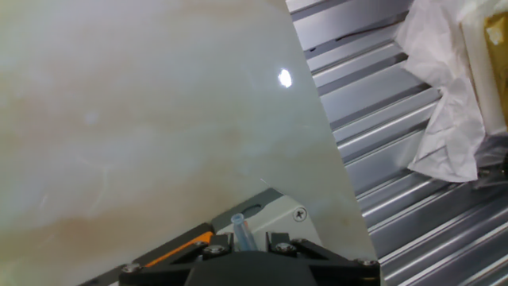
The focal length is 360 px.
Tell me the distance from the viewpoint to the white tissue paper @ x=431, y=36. It's roughly 38.8 centimeters from the lens.
